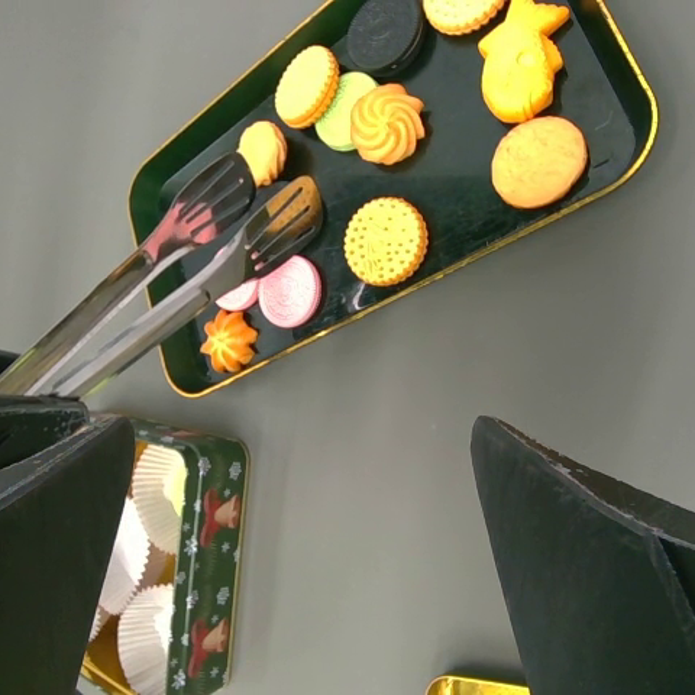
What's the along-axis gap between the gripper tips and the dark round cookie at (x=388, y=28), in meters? Roughly 0.255 m.
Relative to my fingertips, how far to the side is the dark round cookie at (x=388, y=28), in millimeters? 45 mm right.
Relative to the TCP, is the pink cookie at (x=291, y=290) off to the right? Nope.
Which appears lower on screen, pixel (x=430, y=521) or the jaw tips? Pixel (x=430, y=521).
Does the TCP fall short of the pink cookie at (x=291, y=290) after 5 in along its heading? Yep.
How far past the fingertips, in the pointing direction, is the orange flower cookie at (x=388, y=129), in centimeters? Roughly 20.4 cm.
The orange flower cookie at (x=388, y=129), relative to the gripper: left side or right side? Right.
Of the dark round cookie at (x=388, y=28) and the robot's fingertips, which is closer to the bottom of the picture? The robot's fingertips.
